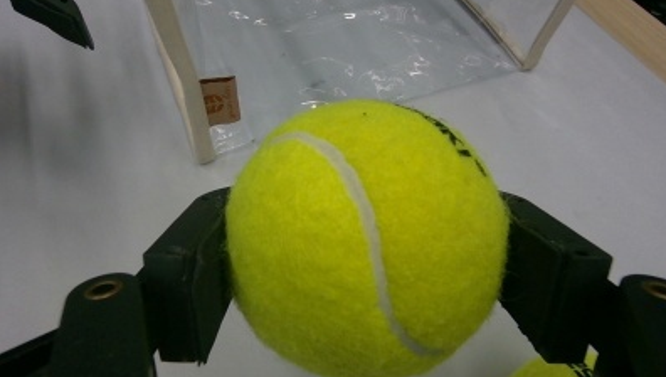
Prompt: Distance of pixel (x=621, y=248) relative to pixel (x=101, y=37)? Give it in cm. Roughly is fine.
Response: 37 centimeters.

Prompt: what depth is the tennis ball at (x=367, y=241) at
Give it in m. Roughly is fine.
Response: 0.06 meters.

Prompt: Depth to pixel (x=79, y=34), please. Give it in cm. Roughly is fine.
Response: 17 centimeters.

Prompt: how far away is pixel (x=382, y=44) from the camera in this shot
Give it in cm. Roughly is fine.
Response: 28 centimeters.

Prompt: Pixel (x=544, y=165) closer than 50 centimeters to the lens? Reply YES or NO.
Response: YES.

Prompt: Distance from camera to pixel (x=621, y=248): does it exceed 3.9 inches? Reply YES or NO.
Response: YES.

